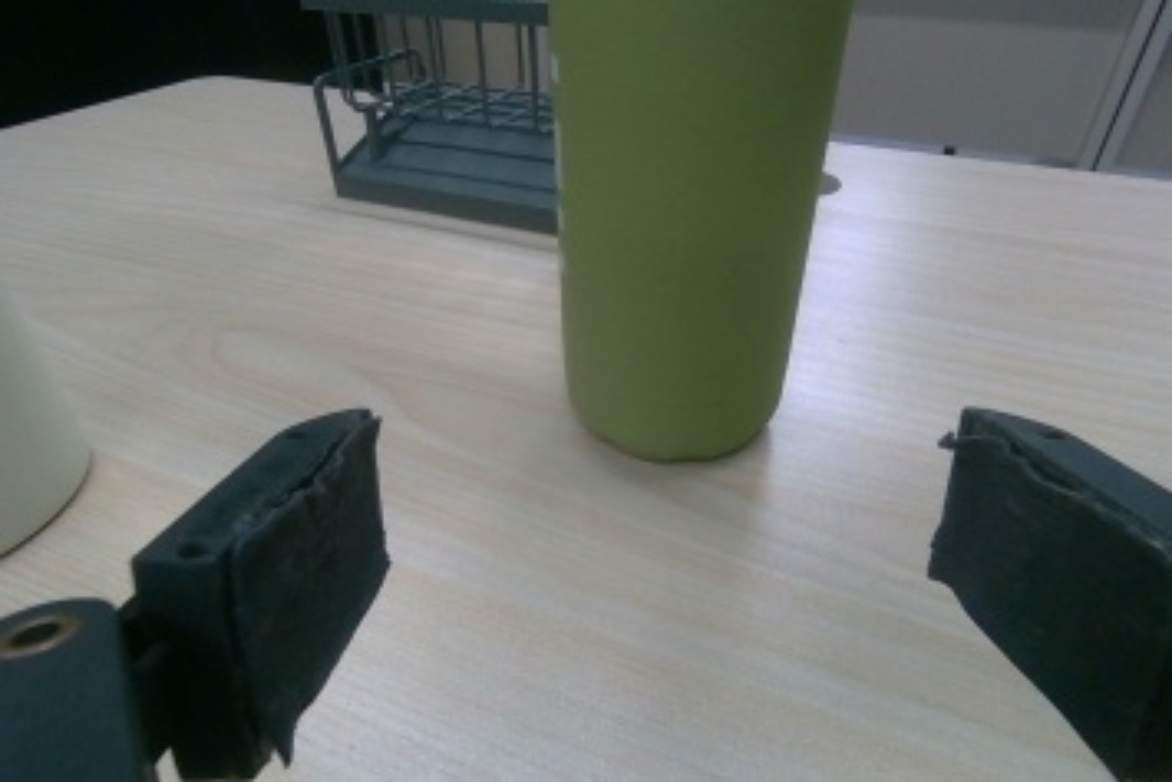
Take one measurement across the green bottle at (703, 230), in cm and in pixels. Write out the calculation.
True size ≈ 6.4 cm
Endpoints: (562, 230), (810, 230)
Size in pixels = 810 - 562 = 248 px
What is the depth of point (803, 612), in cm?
17.6
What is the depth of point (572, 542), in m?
0.19
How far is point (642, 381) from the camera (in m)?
0.20
